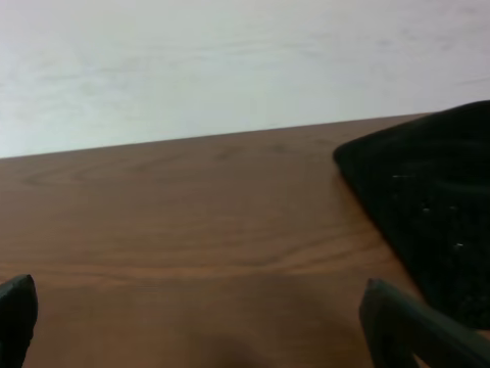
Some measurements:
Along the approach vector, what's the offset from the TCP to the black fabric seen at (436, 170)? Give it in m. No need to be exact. around 0.23 m
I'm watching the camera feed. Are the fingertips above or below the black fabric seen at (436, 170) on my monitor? below
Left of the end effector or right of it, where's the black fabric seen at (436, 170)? right
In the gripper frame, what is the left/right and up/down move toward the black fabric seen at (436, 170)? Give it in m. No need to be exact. right: 0.24 m, then down: 0.05 m
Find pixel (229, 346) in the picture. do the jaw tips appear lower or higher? higher
